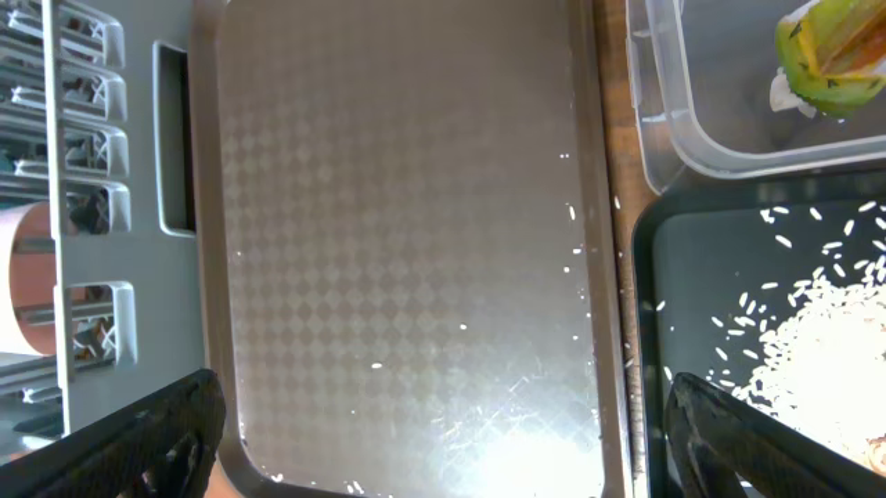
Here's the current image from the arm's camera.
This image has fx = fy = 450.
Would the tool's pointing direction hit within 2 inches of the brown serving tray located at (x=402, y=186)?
yep
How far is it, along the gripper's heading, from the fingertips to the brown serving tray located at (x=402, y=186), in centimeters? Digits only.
20.9
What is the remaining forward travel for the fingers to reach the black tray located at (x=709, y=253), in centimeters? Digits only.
13.0
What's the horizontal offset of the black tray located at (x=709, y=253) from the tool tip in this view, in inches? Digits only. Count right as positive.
5.3
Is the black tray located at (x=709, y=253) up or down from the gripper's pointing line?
down
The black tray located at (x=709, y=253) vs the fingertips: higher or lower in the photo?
higher
